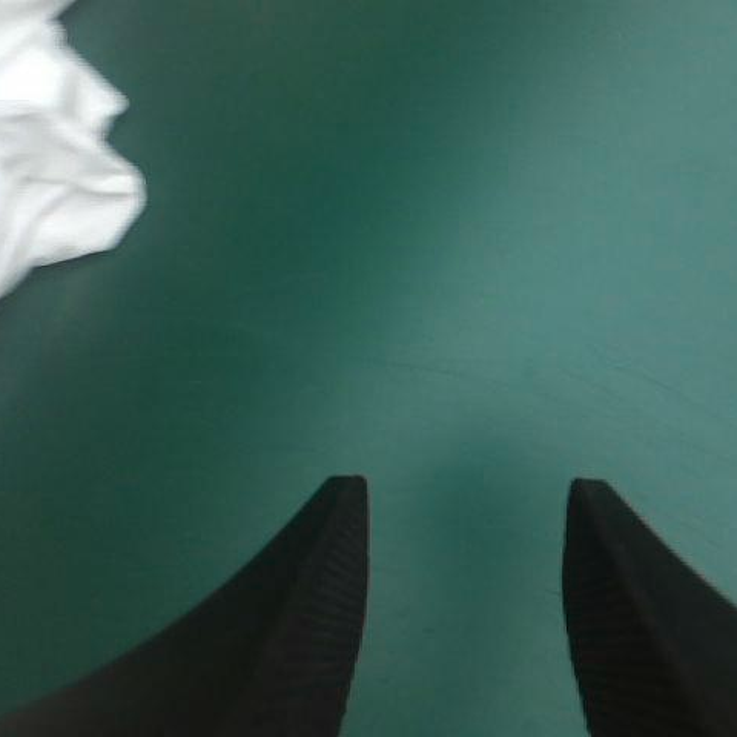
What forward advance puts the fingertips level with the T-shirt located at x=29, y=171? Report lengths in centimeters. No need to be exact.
25

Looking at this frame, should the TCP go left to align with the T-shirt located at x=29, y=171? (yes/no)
yes

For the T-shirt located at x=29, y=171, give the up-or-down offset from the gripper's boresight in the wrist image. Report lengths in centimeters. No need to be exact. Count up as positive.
+2

